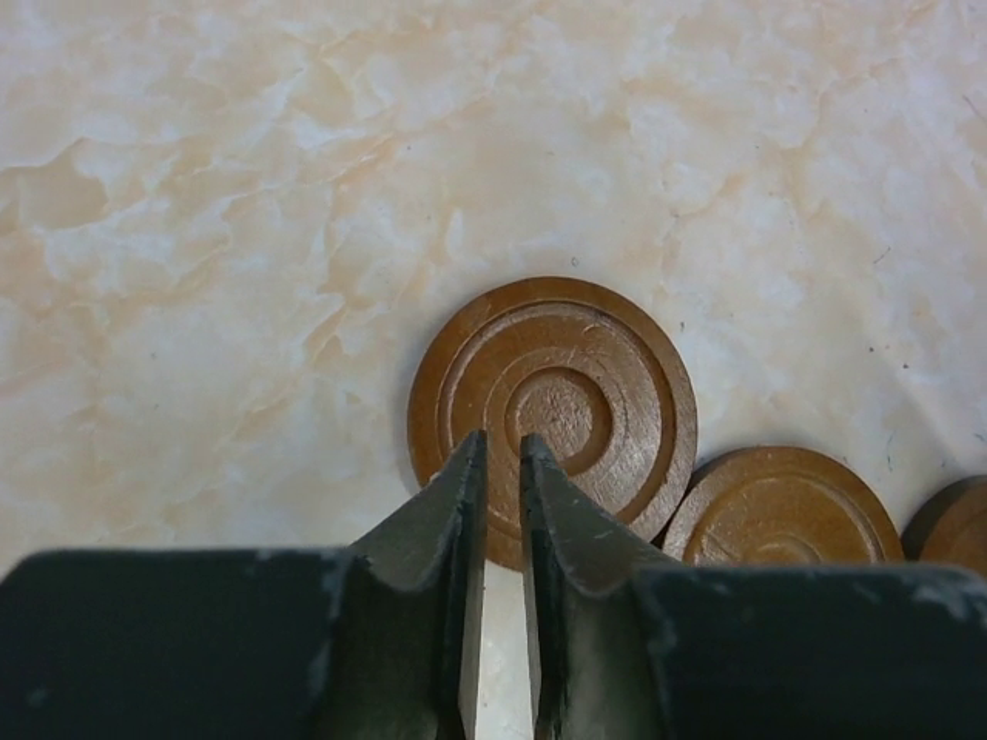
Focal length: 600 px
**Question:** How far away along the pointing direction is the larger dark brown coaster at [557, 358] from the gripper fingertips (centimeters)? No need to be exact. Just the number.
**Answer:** 7

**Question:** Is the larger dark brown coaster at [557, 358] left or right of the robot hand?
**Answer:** right

